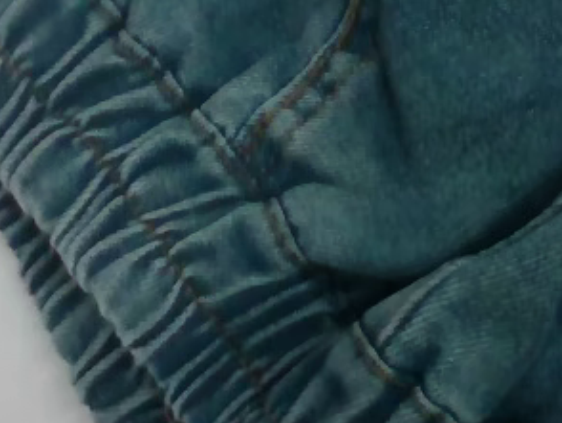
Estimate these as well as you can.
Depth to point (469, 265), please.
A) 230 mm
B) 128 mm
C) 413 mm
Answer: A
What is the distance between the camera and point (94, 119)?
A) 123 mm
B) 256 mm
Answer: B
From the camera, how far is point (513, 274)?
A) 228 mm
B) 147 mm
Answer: A
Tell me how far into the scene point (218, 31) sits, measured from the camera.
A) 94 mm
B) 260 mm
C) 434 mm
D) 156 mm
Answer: B
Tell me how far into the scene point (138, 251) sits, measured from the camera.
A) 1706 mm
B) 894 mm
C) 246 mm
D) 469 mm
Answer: C
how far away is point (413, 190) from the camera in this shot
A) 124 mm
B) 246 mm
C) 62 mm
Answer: B
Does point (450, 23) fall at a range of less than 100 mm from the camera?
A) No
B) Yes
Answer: A
